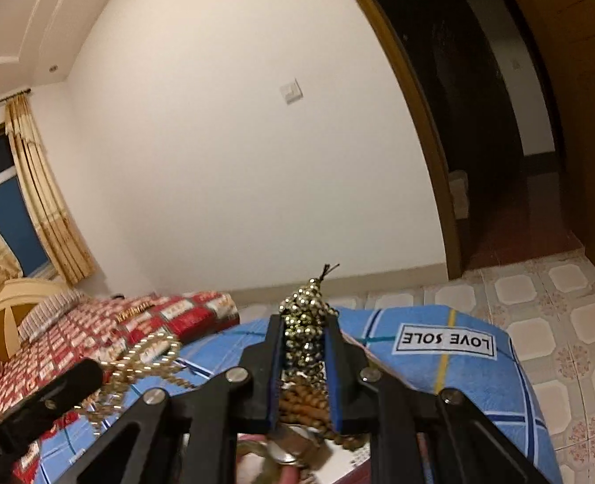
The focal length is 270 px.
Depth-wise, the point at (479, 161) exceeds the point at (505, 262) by 41.5 in.
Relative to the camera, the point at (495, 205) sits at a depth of 64.4 in.
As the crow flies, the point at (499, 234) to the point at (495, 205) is 19.3 in.
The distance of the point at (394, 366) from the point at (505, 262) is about 51.5 in.
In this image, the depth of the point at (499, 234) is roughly 51.3 in.
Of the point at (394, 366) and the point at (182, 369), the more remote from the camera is the point at (182, 369).
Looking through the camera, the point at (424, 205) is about 42.8 in away.
